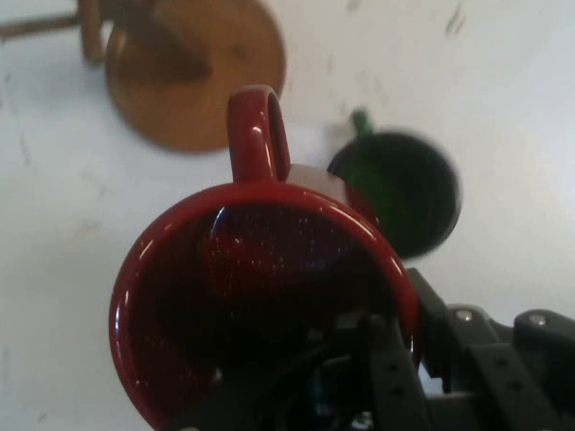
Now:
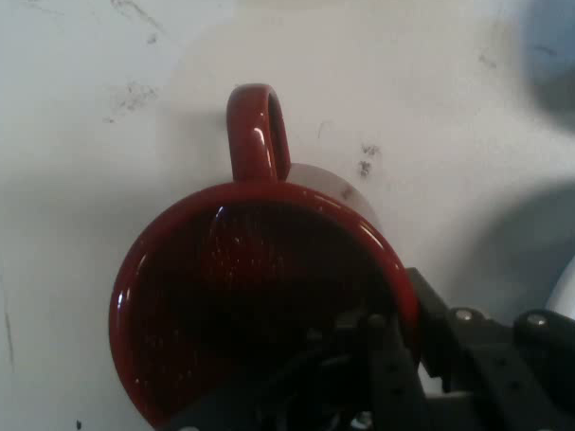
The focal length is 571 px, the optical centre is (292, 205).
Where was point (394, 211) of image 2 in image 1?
hidden
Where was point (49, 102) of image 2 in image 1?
[44, 227]
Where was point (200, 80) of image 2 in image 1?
[127, 219]
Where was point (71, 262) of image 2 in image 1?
[47, 318]
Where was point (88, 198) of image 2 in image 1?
[60, 281]
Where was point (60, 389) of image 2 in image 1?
[34, 393]
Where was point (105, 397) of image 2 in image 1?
[59, 399]
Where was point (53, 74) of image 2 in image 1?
[47, 211]
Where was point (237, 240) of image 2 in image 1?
moved
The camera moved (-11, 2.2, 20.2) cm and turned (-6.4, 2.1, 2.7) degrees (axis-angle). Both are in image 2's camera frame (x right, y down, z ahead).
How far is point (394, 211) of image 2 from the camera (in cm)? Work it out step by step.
In image 1: hidden, so can't triangulate
Estimated depth ≈ 25.8 cm
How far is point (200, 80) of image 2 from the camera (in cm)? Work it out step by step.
In image 1: (127, 219)
Lens distortion: small
Corrected for the turn = (127, 219) rotated by (6.4, -2.1, -2.7) degrees = (103, 163)
Disparity in x = 103 - 200 = -97 px
Pixels from centre = 103 - 292 = -189 px
Depth = (focal length × move right - pixels from centre × move ahead) / disparity = (571 × (-11) - (-189) × 20.2) / (-97) = (-6281 - (-3817.8)) / (-97) = -2463.2 / (-97) = 25.4 cm
